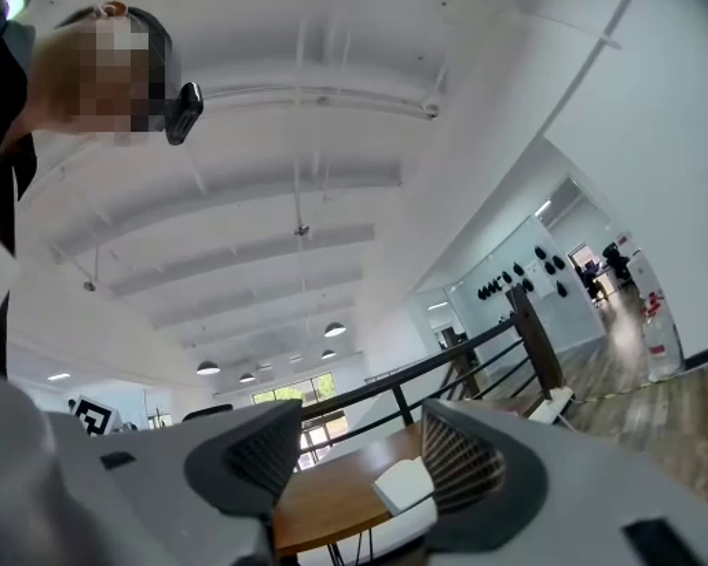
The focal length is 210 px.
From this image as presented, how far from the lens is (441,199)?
249.7 centimetres

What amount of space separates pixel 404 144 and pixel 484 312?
3.877m

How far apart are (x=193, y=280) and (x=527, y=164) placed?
17.589 ft

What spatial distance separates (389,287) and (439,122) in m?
3.098

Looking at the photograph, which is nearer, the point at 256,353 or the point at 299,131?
the point at 299,131

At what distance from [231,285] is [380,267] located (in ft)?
10.654

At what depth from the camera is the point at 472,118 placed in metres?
1.728

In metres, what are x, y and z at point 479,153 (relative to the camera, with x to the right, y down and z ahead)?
(1.296, -1.392, 1.808)

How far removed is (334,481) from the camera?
0.573 m

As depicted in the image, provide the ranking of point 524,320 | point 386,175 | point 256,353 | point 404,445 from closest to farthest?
point 404,445, point 524,320, point 386,175, point 256,353

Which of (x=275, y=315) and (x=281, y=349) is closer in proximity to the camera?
(x=275, y=315)

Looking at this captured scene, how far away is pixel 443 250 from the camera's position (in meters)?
2.711

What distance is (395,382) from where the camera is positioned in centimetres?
119.2

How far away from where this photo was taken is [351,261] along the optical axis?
5032 millimetres

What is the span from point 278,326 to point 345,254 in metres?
2.897

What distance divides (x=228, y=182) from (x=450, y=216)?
9.309ft

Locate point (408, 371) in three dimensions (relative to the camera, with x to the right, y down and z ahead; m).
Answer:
(0.356, 0.573, 1.244)

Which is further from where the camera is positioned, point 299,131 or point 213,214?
point 213,214

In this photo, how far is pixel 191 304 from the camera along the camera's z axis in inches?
159.11

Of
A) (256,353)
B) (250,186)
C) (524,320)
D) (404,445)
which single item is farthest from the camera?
(256,353)

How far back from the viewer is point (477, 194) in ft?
6.498

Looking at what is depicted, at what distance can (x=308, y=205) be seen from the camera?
124.74 inches

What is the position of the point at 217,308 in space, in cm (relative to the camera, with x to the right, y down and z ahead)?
(-316.9, 55.1, 433.4)
